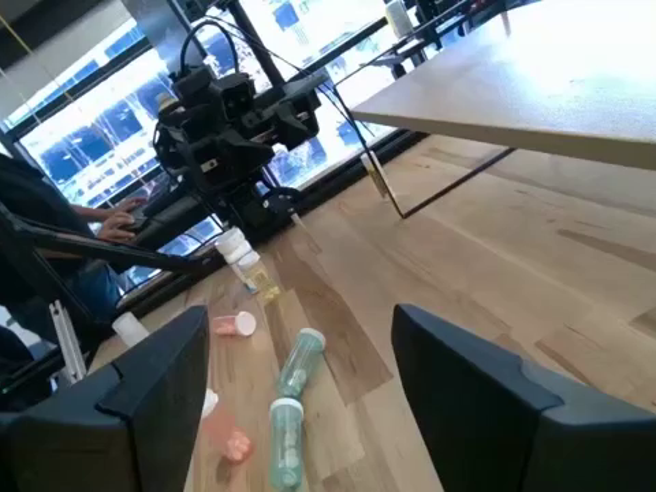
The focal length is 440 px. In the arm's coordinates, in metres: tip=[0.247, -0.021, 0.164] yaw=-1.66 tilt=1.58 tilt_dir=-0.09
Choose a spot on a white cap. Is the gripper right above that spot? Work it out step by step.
White cap: at (286, 402)
Where the gripper would land: below the image
Error right in the image ~ -0.085 m
Error up in the image ~ 0.183 m
Image right, in the arm's axes = (cos(yaw), sin(yaw)) = (cos(-1.66), sin(-1.66)) = (-0.089, -0.996)
Image up, in the arm's axes = (-sin(yaw), cos(yaw)) = (0.996, -0.089)
Move = error right * image right + error up * image up = -0.085 * (-0.089, -0.996) + 0.183 * (0.996, -0.089) = (0.190, 0.068) m
Goal = tip + move = (0.247, -0.021) + (0.190, 0.068) = (0.437, 0.047) m
Length of the move = sqrt(0.190**2 + 0.068**2) = 0.202 m
Lined up (within 0.02 m)? 0.202 >= 0.02, so no
